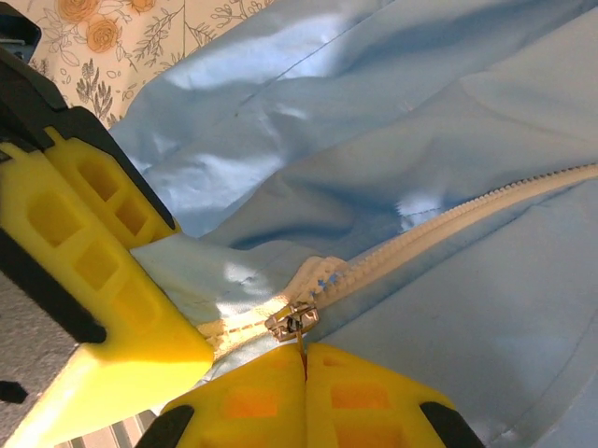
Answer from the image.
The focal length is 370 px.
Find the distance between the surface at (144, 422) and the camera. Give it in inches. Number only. 8.6
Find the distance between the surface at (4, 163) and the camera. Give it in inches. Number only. 2.5
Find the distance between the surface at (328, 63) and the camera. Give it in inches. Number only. 9.1
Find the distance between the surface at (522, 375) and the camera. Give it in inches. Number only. 6.4
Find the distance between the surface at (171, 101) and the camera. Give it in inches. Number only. 9.5
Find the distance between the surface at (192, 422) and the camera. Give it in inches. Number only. 2.3
